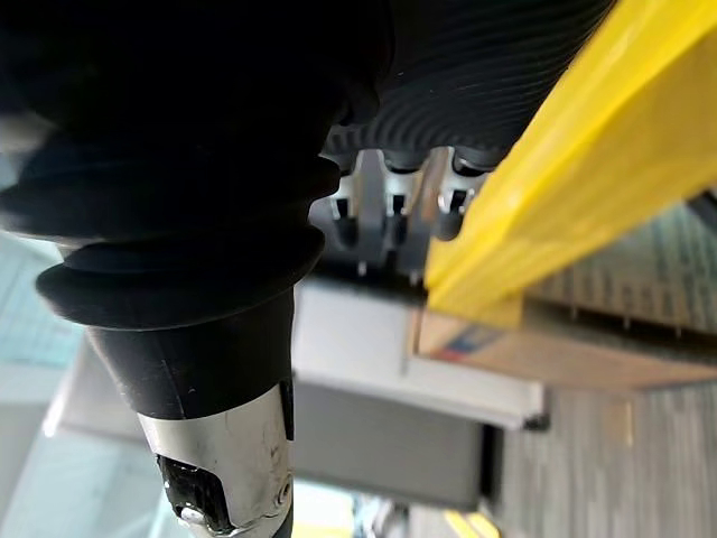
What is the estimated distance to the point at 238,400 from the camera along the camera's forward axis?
0.261ft

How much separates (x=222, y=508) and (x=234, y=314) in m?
0.051

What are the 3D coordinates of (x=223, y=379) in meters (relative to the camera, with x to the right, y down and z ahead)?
(-0.028, 0.022, 0.076)

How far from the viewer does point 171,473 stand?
8.3 cm

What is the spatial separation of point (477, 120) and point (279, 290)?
6.8cm

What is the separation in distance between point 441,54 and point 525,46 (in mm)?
17

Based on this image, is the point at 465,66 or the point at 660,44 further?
the point at 660,44

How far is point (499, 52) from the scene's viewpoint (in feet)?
0.224

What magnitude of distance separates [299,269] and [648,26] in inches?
6.59

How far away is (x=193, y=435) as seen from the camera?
8.0 centimetres

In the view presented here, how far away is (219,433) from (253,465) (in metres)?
0.013

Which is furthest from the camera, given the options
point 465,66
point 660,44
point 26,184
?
point 660,44

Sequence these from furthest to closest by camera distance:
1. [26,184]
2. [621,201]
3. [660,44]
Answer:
1. [621,201]
2. [660,44]
3. [26,184]

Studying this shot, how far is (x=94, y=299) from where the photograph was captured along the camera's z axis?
2.34 inches

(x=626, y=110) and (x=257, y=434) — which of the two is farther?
(x=626, y=110)

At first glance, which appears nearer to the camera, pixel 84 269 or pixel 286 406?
pixel 84 269

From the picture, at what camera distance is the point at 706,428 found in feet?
2.356

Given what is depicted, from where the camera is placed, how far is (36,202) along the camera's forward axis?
0.050m

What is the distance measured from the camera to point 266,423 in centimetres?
8.6

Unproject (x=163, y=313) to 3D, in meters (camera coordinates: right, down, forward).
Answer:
(-0.034, 0.006, 0.061)

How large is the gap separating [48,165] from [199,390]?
5.0 cm

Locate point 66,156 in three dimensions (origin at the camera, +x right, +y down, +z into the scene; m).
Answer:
(-0.041, -0.018, 0.049)

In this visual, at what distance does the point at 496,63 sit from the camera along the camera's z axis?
71 mm
